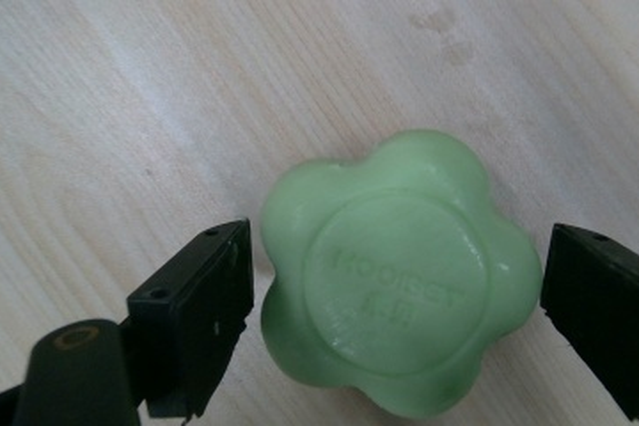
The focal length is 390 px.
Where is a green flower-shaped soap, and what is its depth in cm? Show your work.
Pixel: (393, 270)
Endpoints: (314, 161), (463, 397)
Span in pixels = sqrt((463 - 314)**2 + (397 - 161)**2) = 279 px
Physical span ~ 6.2 cm
Distance = focal length * physical span / span in pixels = 390 * 6.2 / 279 = 8.7 cm
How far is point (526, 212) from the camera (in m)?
0.113
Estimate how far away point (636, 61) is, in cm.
10.9
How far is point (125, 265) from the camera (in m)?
0.114
